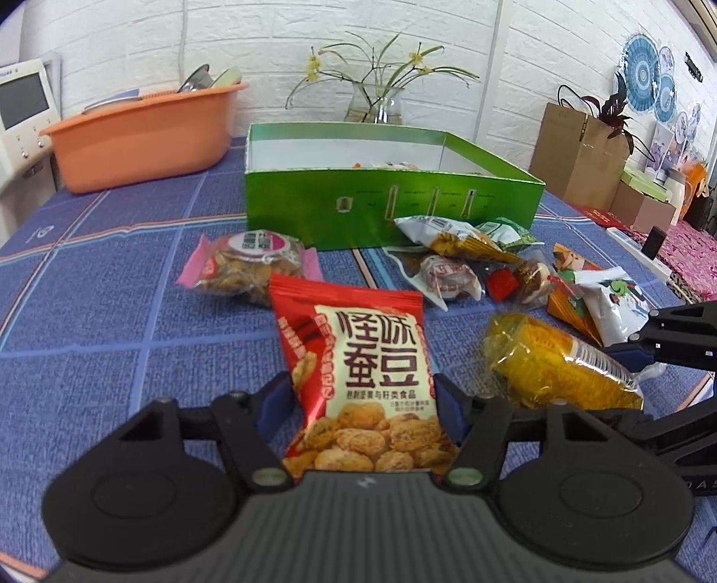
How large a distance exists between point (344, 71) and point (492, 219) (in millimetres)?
472

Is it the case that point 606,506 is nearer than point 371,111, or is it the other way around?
point 606,506

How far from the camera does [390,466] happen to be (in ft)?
0.357

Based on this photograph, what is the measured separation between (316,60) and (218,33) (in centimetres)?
21.1

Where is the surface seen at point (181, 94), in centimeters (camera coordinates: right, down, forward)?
(-22.3, -23.9, 29.3)

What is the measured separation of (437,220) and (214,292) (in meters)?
0.161

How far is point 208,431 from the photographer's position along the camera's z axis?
0.269ft

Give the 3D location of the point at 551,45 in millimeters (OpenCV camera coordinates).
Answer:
(476, -663, 586)

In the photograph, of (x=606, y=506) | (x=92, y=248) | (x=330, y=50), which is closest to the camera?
(x=606, y=506)

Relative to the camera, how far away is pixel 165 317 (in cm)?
18.9

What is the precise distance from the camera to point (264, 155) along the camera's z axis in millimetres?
383

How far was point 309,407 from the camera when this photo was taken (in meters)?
0.124

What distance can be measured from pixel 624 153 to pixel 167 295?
41.68 inches

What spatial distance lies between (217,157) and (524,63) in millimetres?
749

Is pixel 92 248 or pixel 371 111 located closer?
pixel 92 248

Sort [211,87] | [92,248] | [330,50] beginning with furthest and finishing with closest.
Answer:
[330,50] > [211,87] > [92,248]

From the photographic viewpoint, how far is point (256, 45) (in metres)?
0.476

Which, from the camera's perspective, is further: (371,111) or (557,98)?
(557,98)

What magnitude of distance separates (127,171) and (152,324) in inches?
12.30

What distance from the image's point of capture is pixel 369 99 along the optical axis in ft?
1.714

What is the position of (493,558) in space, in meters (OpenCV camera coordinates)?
(0.019, 0.040, 0.037)

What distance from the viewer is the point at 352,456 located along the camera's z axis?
4.42 inches

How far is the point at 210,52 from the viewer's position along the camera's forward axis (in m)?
0.454
